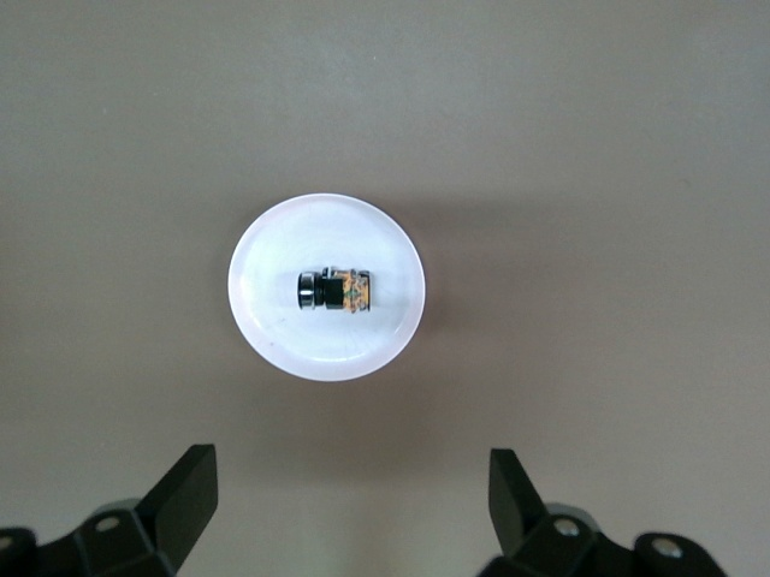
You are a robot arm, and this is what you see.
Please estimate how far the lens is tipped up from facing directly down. 17°
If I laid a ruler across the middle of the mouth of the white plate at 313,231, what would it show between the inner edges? 0.18 m
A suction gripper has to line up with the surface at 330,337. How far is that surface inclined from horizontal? 0°
